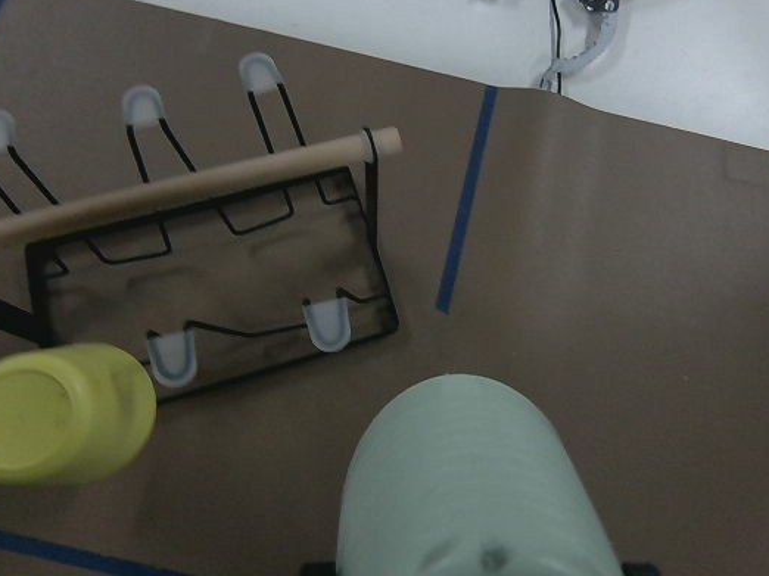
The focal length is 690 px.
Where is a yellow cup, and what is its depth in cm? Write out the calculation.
Pixel: (58, 414)
Opposite edges: (57, 348), (57, 483)
Apparent span = 483 - 348 = 135 px
Real span ≈ 6.0 cm
Depth = focal length × real span / apparent span = 690 × 6.0 / 135 = 30.7 cm
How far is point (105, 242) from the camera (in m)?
0.49
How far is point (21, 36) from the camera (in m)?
0.54
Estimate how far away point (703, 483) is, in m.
0.48
